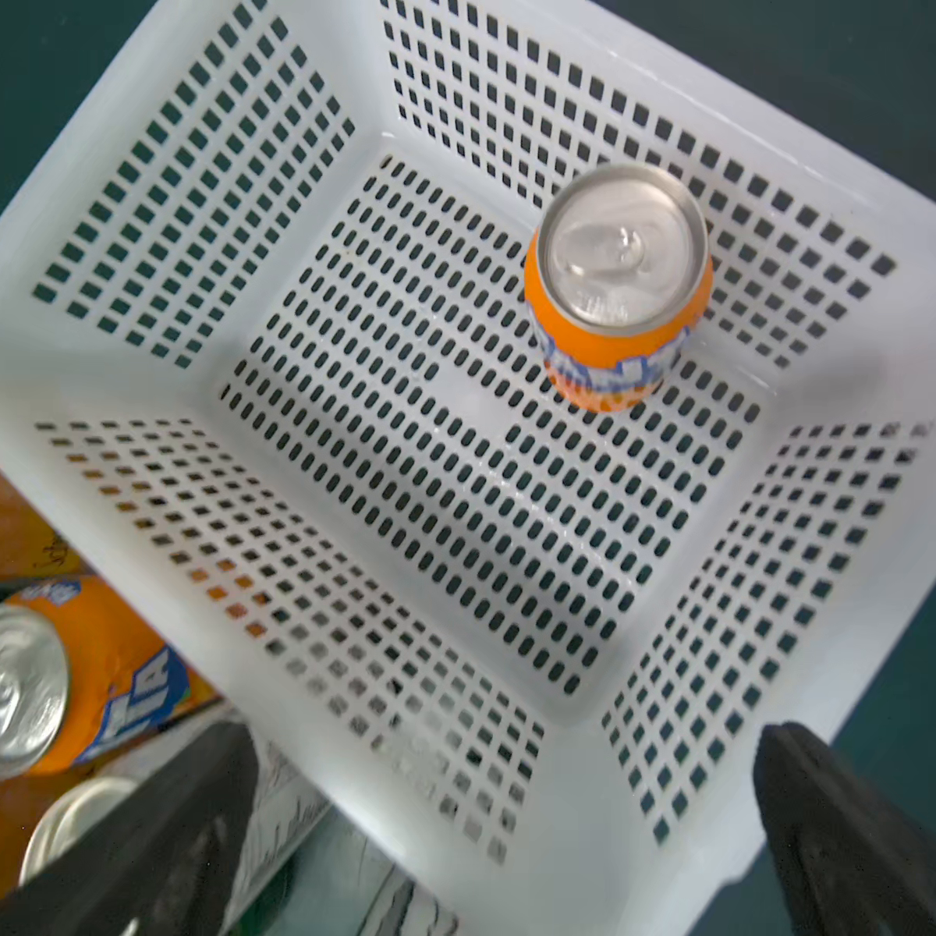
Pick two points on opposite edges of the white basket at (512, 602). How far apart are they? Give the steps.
Actual span: about 35.3 cm
Opposite edges: (56, 141), (872, 677)
Span in the image = sqrt((872 - 56)^2 + (677 - 141)^2) = 976 px
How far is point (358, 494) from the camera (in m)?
0.292
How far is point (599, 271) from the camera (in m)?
0.170
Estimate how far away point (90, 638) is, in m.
0.188
